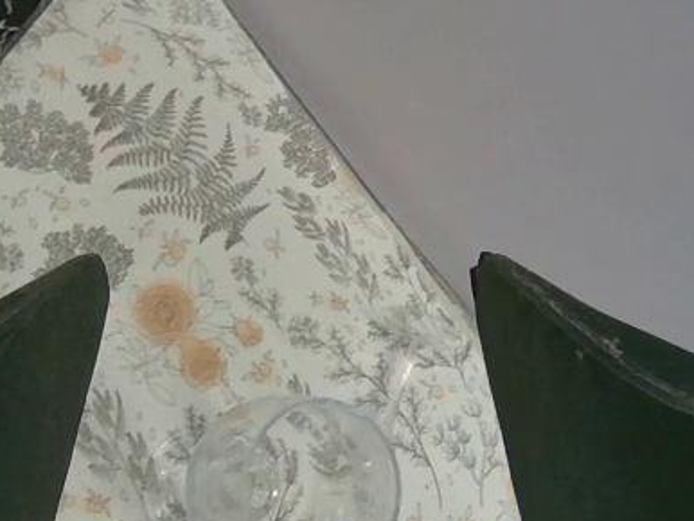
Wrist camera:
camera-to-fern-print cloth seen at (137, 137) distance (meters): 0.499
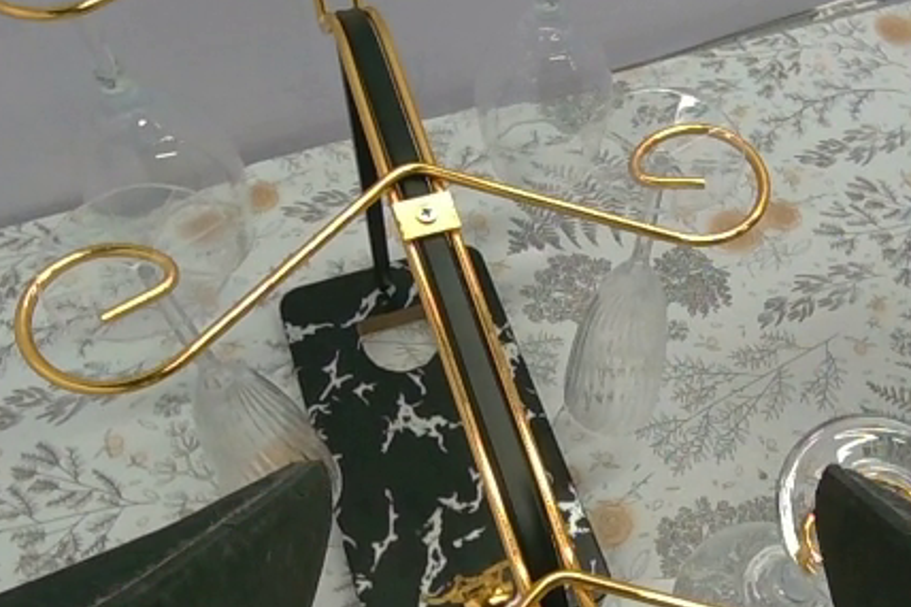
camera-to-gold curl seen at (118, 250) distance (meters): 0.266
